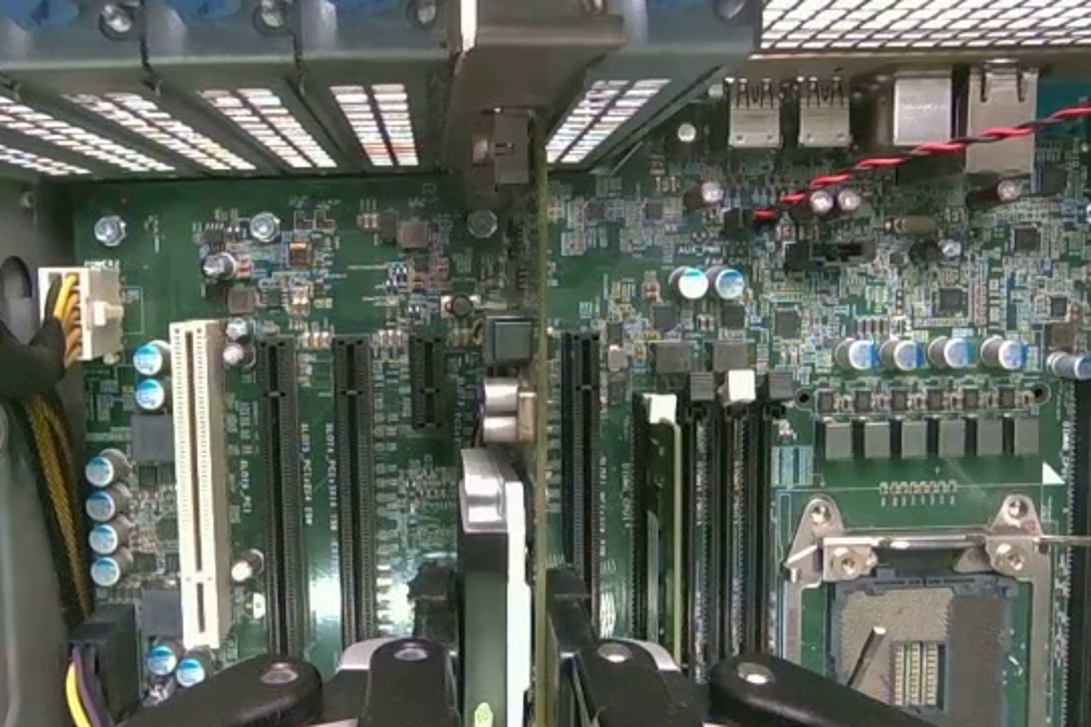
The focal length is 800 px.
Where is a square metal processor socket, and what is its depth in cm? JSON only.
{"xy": [906, 615], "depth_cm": 22.0}
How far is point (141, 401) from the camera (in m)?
0.209
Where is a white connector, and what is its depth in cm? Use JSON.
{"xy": [202, 452], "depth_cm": 20.6}
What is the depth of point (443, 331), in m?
0.216
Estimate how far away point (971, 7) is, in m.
0.151
